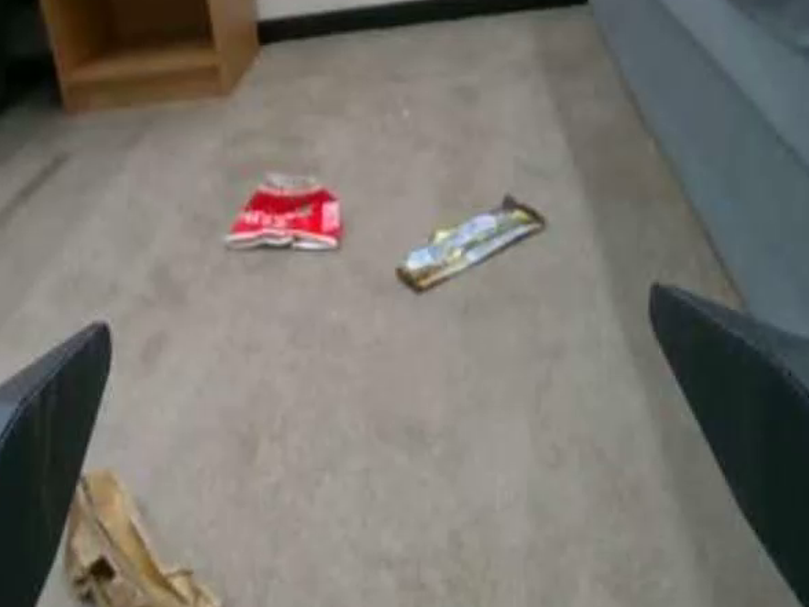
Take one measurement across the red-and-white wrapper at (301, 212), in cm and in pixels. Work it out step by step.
Actual size ≈ 15.0 cm
Edge pixels: (241, 211), (341, 213)
Apparent size = √((341 - 241)² + (213 - 211)²) = 100 px
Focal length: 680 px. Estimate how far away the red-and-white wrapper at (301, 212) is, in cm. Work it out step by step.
Distance from the camera = focal length · actual size / apparent size = 680 · 15.0 / 100 = 102.0 cm
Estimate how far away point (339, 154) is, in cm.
117.4
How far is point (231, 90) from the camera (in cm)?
152.3
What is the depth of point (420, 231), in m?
0.937
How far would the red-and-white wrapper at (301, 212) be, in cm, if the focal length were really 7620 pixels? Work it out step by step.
Distance from the camera = focal length · actual size / apparent size = 7620 · 15.0 / 100 = 1143.0 cm
